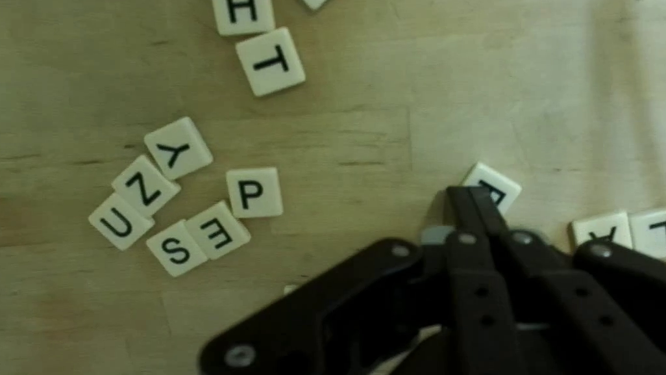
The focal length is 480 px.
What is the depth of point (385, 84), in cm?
16.3
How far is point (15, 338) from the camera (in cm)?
21.2
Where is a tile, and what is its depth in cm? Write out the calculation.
Position in the image: (598, 228)
Endpoints: (571, 237), (629, 229)
Apparent size = √((629 − 571)² + (237 − 229)²) = 59 px
Real size ≈ 2.1 cm
Depth = focal length × real size ÷ apparent size = 480 × 2.1 ÷ 59 = 17.1 cm
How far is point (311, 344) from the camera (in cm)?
9.0
